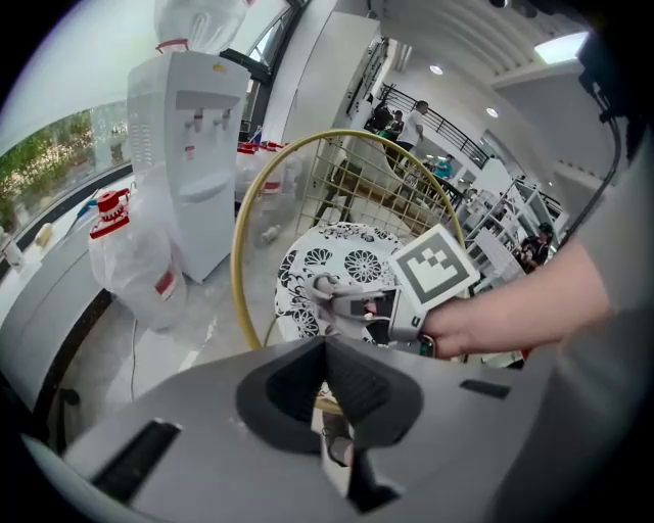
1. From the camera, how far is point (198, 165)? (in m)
0.359 m
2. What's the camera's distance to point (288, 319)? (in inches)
8.2 in
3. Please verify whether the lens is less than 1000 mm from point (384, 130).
no
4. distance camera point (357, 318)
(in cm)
19.8 cm
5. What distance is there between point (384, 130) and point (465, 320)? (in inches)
128.2 in
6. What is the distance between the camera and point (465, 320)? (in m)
0.116 m
